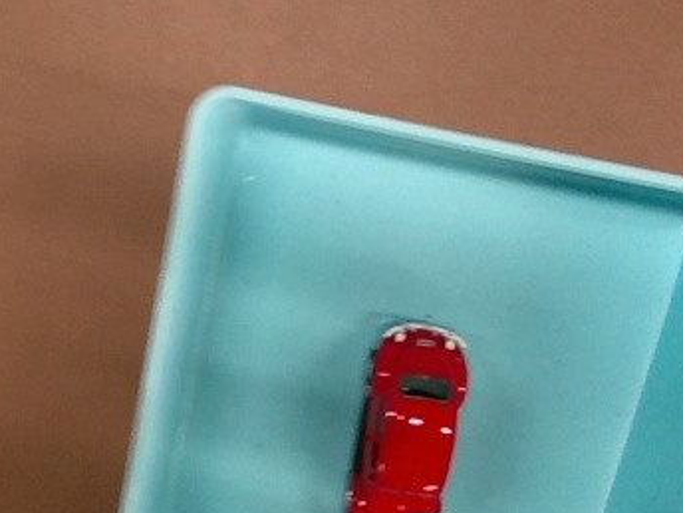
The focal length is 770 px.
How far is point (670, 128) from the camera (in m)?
0.35
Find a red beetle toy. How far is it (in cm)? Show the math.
Position in the image: (417, 394)
Endpoints: (364, 427), (454, 443)
Size in pixels = √((454 - 364)² + (443 - 427)²) = 91 px
Physical size ≈ 4.2 cm
Depth = focal length · physical size / size in pixels = 770 · 4.2 / 91 = 35.5 cm
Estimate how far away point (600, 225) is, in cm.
36.3
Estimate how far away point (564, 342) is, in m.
0.37
